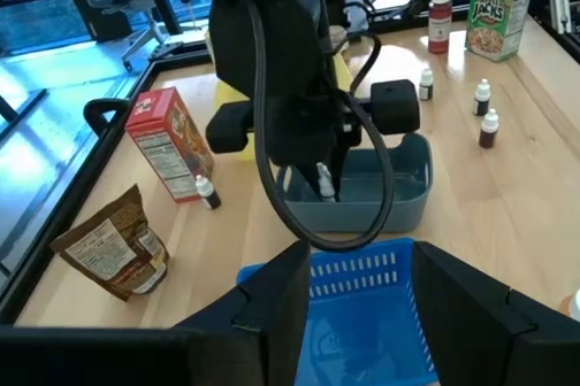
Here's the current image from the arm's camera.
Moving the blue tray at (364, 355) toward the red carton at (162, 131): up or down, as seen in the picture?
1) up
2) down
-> 1
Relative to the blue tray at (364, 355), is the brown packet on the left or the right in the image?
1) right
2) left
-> 2
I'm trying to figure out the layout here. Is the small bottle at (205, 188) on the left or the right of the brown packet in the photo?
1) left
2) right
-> 2
